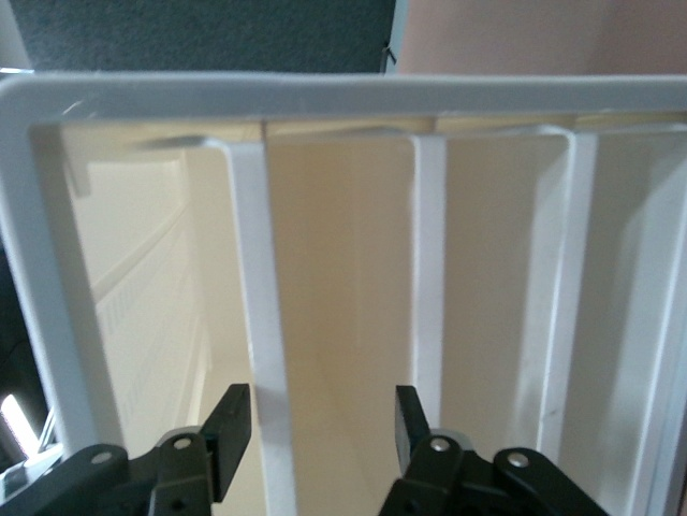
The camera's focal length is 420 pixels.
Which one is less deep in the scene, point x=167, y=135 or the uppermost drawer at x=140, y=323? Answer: point x=167, y=135
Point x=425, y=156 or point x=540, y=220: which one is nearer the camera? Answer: point x=425, y=156
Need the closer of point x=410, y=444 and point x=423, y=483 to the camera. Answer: point x=423, y=483
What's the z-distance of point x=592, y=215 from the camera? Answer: 0.198 m
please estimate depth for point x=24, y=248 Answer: 0.119 m
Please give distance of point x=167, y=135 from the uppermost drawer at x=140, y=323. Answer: 0.133 m
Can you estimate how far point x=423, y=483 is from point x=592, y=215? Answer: 0.163 m
